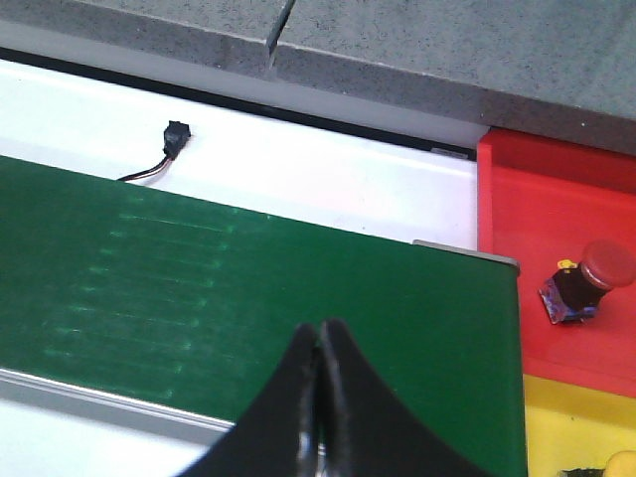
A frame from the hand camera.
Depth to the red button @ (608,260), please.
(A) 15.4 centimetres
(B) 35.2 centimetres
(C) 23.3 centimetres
B
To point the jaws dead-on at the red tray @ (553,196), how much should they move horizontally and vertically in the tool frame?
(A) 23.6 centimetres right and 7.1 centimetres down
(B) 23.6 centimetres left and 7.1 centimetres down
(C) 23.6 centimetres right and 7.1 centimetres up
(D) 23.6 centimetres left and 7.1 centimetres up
A
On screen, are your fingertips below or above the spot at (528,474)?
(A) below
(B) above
B
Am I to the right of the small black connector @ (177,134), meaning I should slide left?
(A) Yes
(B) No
A
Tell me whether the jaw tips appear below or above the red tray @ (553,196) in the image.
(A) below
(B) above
A
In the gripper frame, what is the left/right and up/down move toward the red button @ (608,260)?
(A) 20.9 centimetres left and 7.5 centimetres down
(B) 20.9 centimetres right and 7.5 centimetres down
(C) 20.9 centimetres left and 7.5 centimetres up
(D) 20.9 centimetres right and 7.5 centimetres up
B
